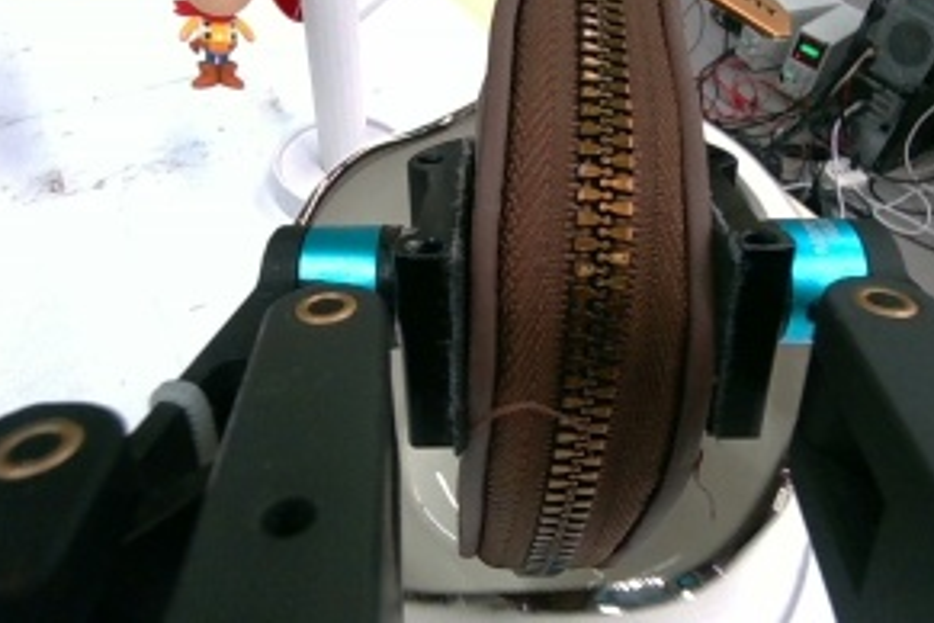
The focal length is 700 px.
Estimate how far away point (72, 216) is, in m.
0.275
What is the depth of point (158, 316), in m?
0.246
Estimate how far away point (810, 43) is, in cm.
145.2
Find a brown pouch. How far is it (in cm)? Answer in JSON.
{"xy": [588, 252], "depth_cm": 8.6}
